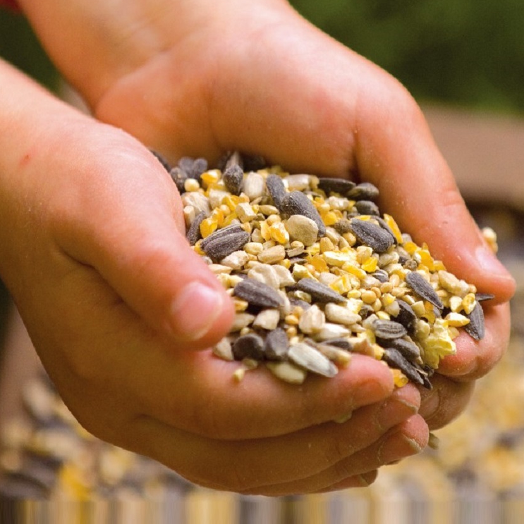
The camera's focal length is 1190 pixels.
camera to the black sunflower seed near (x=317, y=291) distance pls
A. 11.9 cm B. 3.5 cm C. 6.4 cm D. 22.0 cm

D

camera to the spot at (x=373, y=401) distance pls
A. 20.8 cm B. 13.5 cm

A

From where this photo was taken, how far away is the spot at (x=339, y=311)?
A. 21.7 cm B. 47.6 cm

A

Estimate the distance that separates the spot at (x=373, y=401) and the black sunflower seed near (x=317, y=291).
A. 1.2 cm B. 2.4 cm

B

